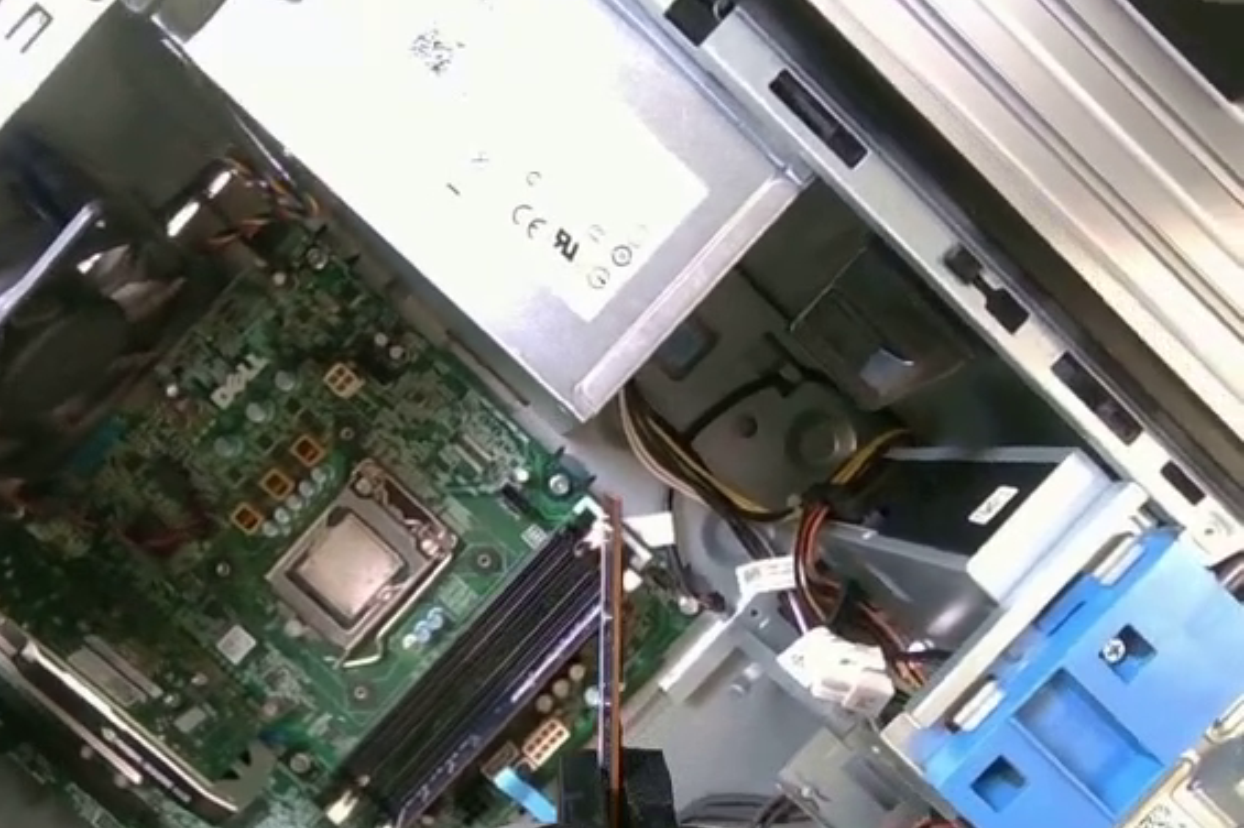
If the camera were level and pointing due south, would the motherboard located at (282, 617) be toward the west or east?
east
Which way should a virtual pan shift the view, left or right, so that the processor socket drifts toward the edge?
right
